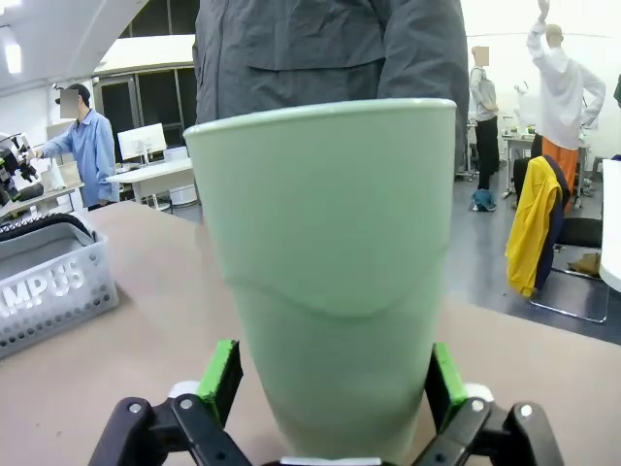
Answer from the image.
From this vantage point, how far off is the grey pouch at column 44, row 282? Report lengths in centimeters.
I'd say 26.9cm.
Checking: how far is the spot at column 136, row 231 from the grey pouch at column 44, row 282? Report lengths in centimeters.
My estimate is 37.5cm.
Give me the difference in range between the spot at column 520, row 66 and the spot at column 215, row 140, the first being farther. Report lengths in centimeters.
It's 387.5cm farther away.
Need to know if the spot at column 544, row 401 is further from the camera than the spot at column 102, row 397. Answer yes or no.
No.
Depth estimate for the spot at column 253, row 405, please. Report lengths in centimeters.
Roughly 19.7cm from the viewpoint.
